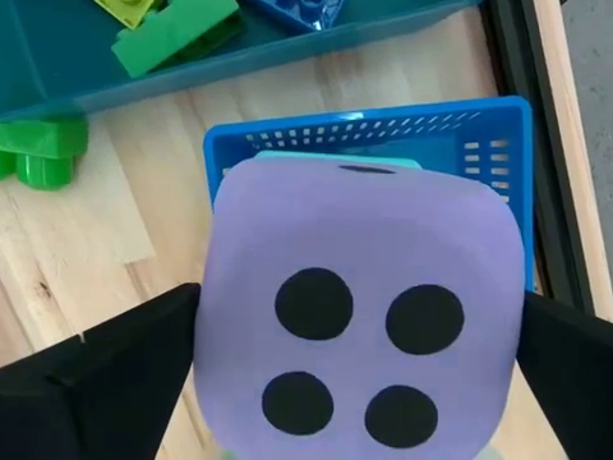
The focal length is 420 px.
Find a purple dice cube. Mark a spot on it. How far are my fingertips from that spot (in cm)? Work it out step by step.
Where the fingertips would meet: pixel (356, 302), depth ~ 10.9 cm
Purple dice cube: pixel (354, 325), depth ~ 9.2 cm
Forward = object depth - fingertip depth = 9.2 - 10.9 = -1.7 cm
Right of the fingertips ~ -0.2 cm
Down from the fingertips ~ 0.2 cm
Total distance = sqrt(forward**2 + right**2 + down**2) = sqrt((-1.7)**2 + (-0.2)**2 + 0.2**2) = 1.7 cm
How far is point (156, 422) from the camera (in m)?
0.08
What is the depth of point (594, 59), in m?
1.07
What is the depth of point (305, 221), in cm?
8.9
